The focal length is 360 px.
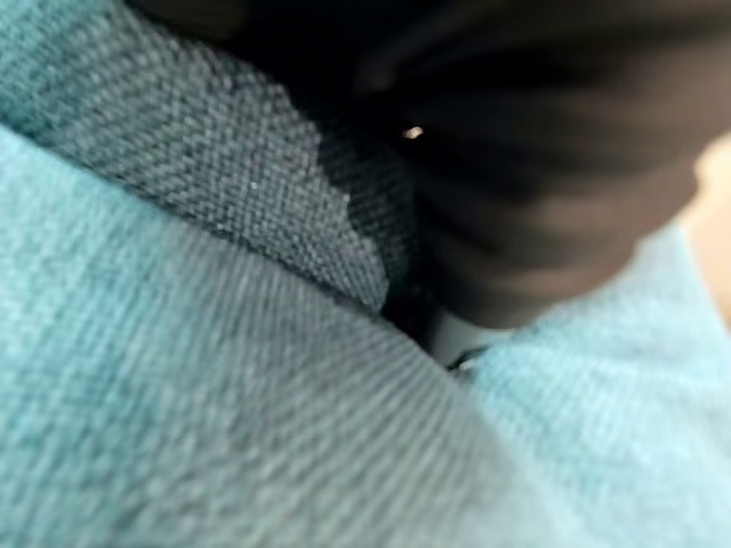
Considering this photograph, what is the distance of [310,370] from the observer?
6.6 centimetres

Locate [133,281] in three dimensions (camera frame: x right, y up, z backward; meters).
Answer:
(-0.042, 0.002, -0.062)

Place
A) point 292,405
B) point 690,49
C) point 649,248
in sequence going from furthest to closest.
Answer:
point 649,248
point 292,405
point 690,49

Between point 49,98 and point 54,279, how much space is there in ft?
0.133

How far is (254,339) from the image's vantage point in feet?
0.213

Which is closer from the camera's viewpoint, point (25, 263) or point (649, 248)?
point (25, 263)

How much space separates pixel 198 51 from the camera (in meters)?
0.069

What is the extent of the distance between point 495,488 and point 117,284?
7.8 centimetres

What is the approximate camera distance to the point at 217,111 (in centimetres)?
7.0

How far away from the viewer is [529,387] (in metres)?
0.079

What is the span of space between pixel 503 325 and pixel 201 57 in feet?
0.269

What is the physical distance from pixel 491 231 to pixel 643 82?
0.028m

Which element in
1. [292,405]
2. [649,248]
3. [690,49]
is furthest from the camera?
[649,248]

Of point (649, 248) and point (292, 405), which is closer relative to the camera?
point (292, 405)

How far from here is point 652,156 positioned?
0.049m

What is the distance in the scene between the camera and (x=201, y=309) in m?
0.064

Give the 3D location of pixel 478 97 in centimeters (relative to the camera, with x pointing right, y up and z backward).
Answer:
(1.5, 2.8, -5.0)

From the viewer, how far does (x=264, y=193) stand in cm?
7.1

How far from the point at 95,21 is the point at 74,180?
0.031 meters

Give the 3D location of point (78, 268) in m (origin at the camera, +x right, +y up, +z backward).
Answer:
(-0.049, 0.004, -0.059)

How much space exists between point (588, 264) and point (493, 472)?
0.045 meters

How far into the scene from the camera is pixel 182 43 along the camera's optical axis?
69 millimetres

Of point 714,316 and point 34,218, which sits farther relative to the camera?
point 714,316
